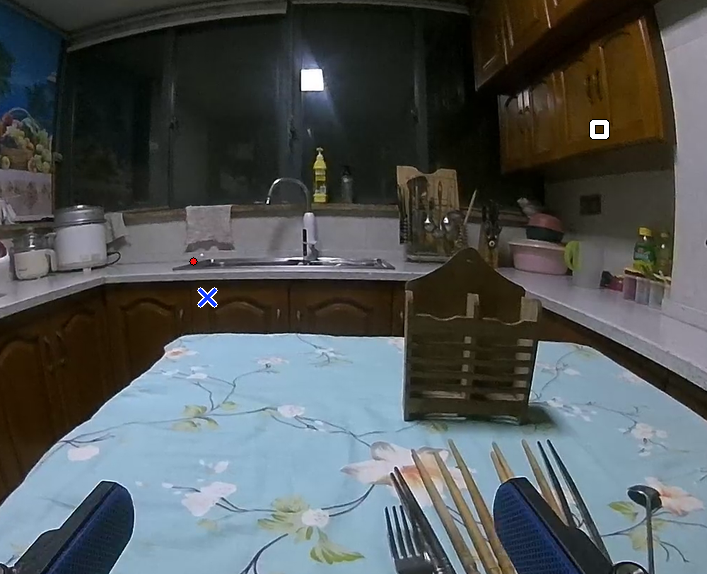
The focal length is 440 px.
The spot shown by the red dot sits 1.89 metres from the camera.
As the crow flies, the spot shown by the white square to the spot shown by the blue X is 1.46 metres.
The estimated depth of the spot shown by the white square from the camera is 1.19 metres.
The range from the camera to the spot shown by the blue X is 1.49 metres.
